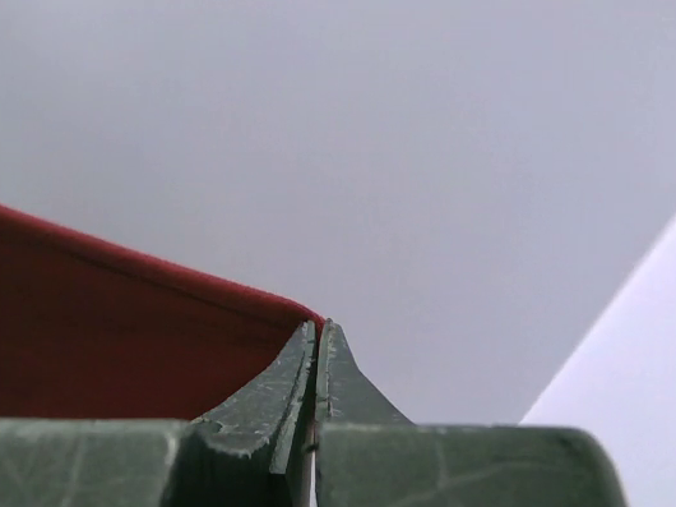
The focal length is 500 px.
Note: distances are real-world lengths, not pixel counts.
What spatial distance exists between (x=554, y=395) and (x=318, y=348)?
0.692 metres

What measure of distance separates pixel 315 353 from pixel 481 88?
0.606 m

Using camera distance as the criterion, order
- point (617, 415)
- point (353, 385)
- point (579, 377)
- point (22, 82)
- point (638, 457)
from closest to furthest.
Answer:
point (353, 385) → point (638, 457) → point (617, 415) → point (579, 377) → point (22, 82)

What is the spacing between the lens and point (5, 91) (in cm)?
74.8

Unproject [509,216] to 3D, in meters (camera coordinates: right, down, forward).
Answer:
(0.231, -0.050, 0.678)

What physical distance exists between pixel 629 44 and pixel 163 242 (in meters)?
0.678

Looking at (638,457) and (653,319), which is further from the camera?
(653,319)

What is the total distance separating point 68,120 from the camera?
2.434ft

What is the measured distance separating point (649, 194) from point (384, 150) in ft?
1.151

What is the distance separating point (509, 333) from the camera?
2.340 feet

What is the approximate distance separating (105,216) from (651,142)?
77.0 cm

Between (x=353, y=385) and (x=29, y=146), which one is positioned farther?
(x=29, y=146)

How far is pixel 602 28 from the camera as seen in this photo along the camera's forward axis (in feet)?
2.002

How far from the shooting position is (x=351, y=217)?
70.9 centimetres

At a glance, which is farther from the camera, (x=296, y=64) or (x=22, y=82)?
(x=22, y=82)

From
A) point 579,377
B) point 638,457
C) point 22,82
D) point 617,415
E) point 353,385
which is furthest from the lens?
point 22,82

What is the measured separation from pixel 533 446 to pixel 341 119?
673 mm

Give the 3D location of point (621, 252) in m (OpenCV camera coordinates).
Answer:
(0.382, -0.002, 0.671)

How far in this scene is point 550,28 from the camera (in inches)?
24.34

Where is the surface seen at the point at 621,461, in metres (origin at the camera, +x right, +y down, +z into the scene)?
(0.336, 0.246, 0.579)

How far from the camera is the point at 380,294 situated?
0.728m

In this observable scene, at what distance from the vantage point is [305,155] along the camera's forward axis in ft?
2.286

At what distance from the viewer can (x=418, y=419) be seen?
75.9 centimetres
